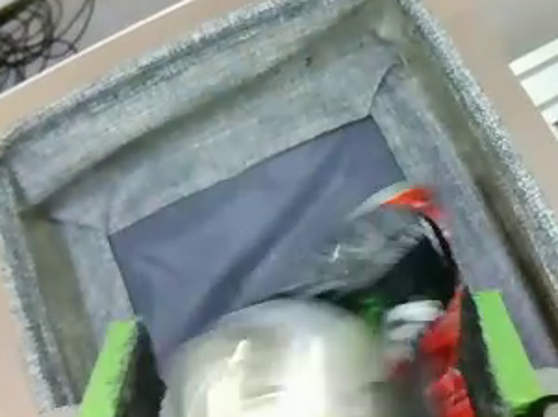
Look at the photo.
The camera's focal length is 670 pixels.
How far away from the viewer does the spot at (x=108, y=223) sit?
approx. 14.4 in
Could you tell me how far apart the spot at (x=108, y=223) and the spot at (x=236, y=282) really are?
approx. 3.1 in
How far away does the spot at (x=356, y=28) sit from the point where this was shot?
approx. 13.2 in
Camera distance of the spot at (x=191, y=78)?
approx. 12.7 in
